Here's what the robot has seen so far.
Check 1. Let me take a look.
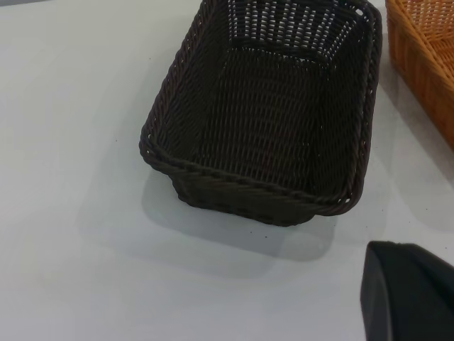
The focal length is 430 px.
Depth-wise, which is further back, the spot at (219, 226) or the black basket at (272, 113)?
The black basket at (272, 113).
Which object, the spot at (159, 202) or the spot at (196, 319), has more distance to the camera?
The spot at (159, 202).
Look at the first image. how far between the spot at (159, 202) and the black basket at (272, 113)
0.179 metres.
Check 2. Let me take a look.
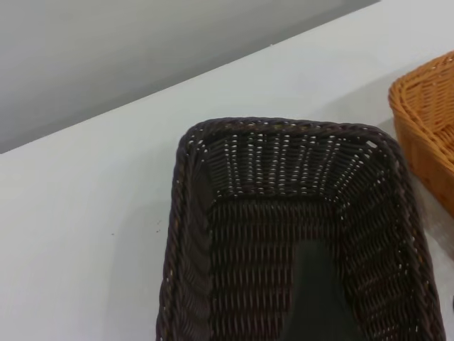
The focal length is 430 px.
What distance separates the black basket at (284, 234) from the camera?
0.445 metres.
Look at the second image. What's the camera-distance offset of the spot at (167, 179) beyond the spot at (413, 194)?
0.124 metres.
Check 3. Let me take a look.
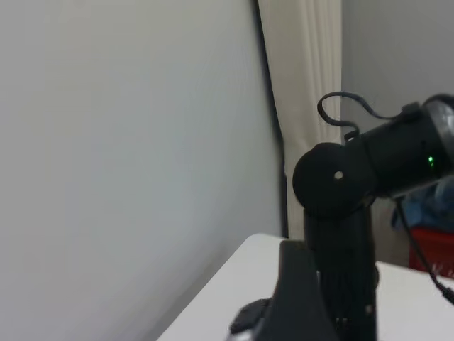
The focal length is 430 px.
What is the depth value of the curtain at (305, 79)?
1.367 metres.
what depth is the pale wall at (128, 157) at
0.837 metres.
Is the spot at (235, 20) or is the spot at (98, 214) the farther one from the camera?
The spot at (235, 20).
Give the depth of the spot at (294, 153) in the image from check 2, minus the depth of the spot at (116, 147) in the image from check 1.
-0.079 metres.
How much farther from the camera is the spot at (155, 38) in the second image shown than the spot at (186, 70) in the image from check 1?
0.139 metres.
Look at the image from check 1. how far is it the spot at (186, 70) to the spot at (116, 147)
0.129 metres.
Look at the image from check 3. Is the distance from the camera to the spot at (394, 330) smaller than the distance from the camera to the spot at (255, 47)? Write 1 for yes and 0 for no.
1
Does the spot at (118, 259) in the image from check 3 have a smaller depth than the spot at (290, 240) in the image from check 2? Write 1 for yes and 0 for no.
0
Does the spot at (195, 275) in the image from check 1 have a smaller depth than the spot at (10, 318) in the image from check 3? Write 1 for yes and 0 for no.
1
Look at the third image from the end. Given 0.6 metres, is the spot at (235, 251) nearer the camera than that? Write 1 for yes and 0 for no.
1
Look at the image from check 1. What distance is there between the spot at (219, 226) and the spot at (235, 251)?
0.031 metres.
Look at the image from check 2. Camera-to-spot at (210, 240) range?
0.445 metres.
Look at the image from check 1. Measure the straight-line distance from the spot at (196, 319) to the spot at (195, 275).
0.042 metres.
